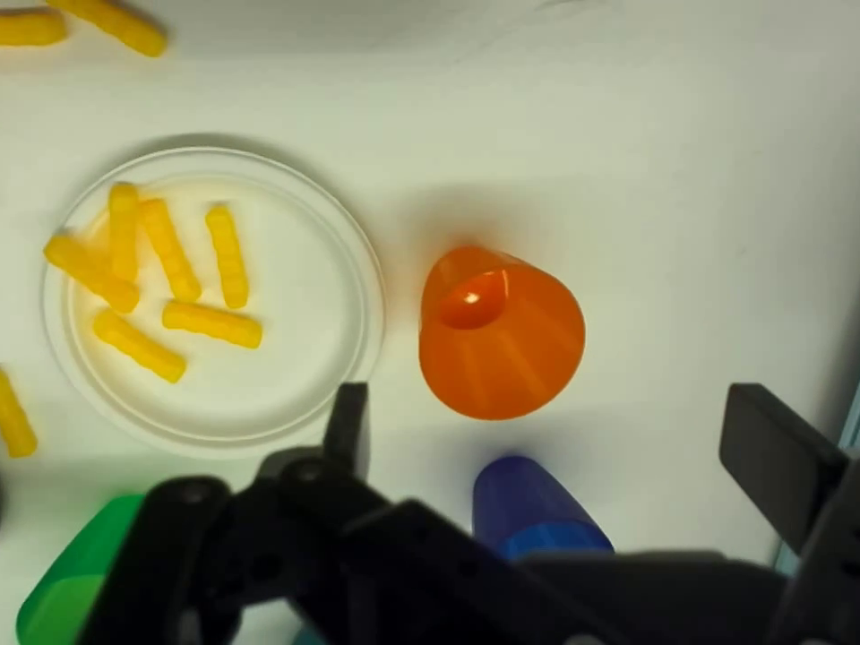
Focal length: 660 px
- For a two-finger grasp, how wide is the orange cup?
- 79 mm
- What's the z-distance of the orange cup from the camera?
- 315 mm
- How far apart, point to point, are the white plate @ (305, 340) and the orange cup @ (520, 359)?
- 129 mm
